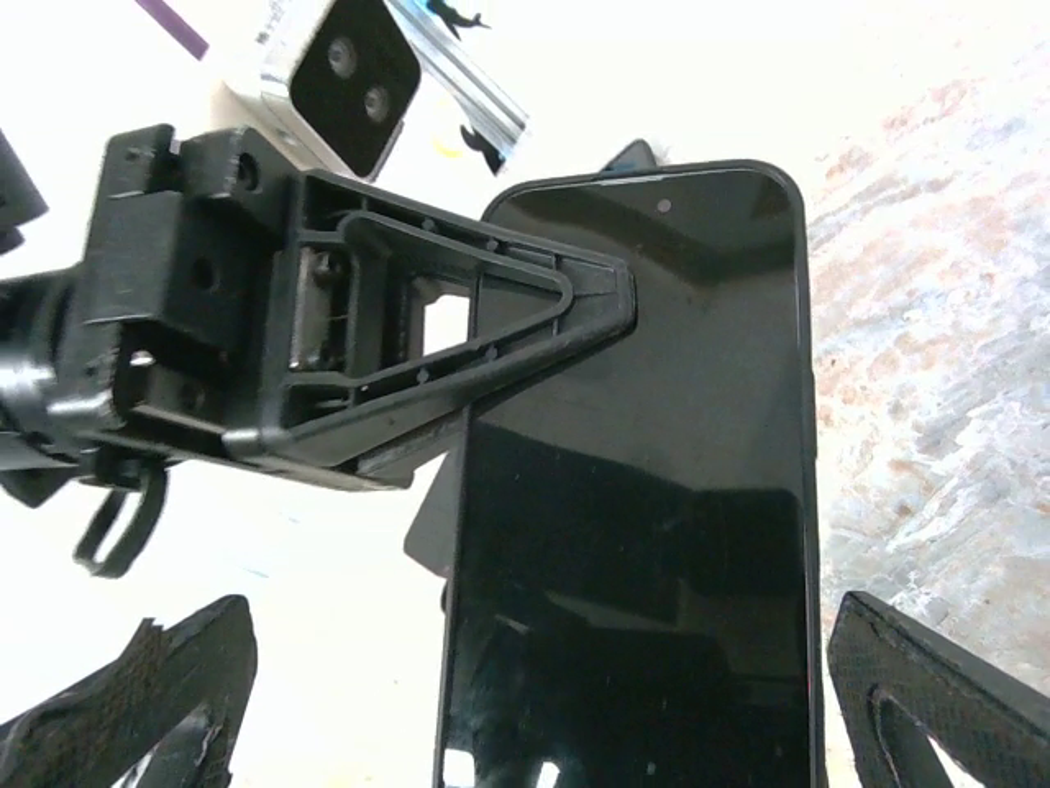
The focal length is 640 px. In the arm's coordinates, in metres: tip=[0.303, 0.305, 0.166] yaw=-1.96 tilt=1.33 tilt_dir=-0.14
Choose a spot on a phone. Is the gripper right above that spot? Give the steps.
Phone: at (632, 606)
Going straight down, the gripper lands at: (705, 697)
Offset right in the image ≈ -0.006 m
Offset up in the image ≈ 0.016 m
Image right, in the arm's axes = (cos(yaw), sin(yaw)) = (cos(-1.96), sin(-1.96)) = (-0.379, -0.925)
Image up, in the arm's axes = (-sin(yaw), cos(yaw)) = (0.925, -0.379)
Move = offset right × image right + offset up × image up = -0.006 × (-0.379, -0.925) + 0.016 × (0.925, -0.379) = (0.017, -0.001) m
Target = tip + move = (0.303, 0.305) + (0.017, -0.001) = (0.320, 0.304) m
Length of the move = √(0.017² + (-0.001)²) = 0.017 m
Lined up (within 0.02 m)? 0.017 < 0.02, so yes
